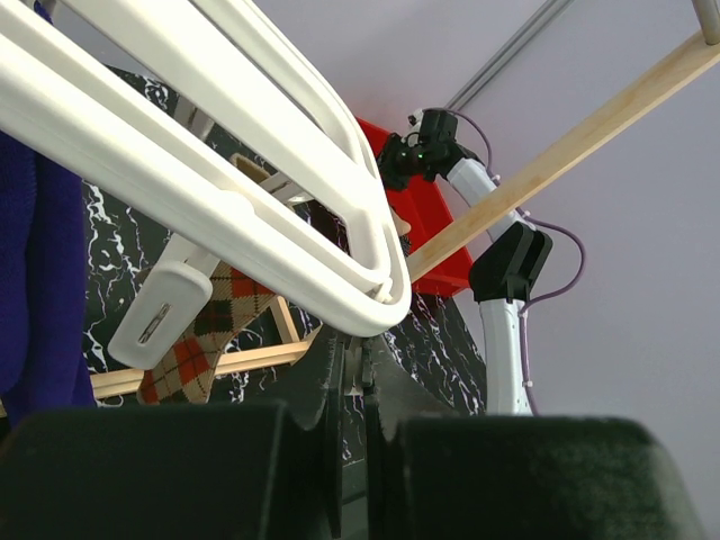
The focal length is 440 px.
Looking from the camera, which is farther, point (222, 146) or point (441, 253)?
point (222, 146)

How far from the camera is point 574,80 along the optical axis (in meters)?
0.90

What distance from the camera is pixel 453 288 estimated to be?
949 mm

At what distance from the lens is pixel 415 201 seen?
111.3cm

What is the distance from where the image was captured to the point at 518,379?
0.64 m

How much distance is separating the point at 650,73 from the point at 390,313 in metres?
0.32

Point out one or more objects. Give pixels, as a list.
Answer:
- orange-brown argyle sock (208, 339)

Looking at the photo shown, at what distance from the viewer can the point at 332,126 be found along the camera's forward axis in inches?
7.16

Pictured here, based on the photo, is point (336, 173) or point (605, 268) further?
point (605, 268)

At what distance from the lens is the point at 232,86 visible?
124 mm

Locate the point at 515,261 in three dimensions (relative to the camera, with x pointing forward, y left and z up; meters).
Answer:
(0.655, -0.230, 0.019)

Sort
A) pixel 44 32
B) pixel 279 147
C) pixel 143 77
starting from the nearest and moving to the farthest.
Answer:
pixel 44 32 < pixel 279 147 < pixel 143 77

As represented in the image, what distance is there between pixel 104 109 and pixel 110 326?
0.49 meters

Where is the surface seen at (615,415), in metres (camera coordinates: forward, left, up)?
(0.815, -0.478, -0.266)

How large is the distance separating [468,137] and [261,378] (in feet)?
2.57

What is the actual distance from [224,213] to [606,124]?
1.135ft

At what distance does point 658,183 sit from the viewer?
778mm

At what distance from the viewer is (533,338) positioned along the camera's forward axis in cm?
92.7
